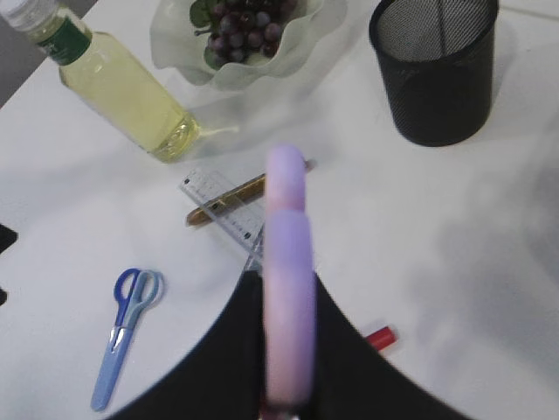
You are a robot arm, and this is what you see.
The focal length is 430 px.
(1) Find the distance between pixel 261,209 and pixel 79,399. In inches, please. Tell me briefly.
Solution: The distance of pixel 261,209 from pixel 79,399 is about 9.3 inches.
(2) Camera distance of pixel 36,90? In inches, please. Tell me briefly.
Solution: Pixel 36,90 lies at roughly 26.6 inches from the camera.
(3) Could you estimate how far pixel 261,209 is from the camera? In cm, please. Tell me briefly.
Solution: The z-distance from the camera to pixel 261,209 is 40.1 centimetres.
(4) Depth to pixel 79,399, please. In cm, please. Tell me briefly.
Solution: The camera is separated from pixel 79,399 by 39.0 centimetres.
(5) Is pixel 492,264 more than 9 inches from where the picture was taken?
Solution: Yes
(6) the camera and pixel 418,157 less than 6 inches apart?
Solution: No
